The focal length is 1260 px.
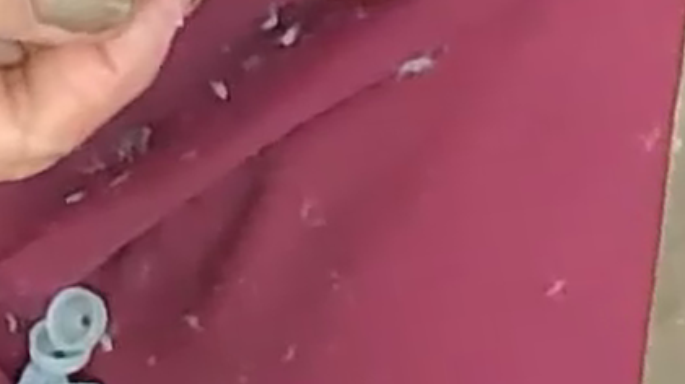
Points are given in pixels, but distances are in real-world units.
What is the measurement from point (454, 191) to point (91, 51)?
0.12m

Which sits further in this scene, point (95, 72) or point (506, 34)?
point (506, 34)

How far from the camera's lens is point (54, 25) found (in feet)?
0.68

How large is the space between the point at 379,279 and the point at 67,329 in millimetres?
91

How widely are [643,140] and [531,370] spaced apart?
0.07 meters

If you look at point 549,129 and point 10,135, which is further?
point 549,129

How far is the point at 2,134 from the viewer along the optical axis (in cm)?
21.4

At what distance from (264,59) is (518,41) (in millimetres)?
63

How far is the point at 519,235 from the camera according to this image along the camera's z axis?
1.007 ft

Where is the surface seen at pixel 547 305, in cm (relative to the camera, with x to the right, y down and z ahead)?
(4.9, 2.7, 30.9)

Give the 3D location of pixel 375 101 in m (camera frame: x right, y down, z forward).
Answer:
(0.008, -0.022, 0.307)

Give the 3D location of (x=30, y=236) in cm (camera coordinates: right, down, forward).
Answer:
(-7.6, 1.1, 30.5)

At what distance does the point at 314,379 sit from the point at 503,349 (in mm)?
46

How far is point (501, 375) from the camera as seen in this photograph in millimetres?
302

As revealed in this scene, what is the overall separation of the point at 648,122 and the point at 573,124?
0.03m

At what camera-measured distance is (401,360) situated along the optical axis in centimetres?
29.5

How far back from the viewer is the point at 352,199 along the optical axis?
0.30m

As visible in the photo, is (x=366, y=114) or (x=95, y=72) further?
(x=366, y=114)

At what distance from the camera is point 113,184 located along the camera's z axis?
30.2 centimetres

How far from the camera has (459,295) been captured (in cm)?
30.1

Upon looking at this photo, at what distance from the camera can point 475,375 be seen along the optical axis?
0.30 metres
